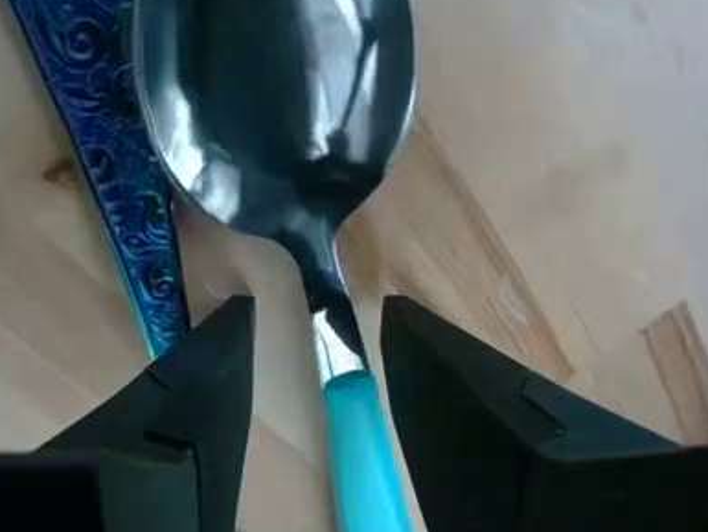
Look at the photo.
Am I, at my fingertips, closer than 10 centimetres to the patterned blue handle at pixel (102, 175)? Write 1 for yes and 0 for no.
1
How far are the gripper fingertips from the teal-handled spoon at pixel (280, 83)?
The teal-handled spoon at pixel (280, 83) is 0.047 metres away.
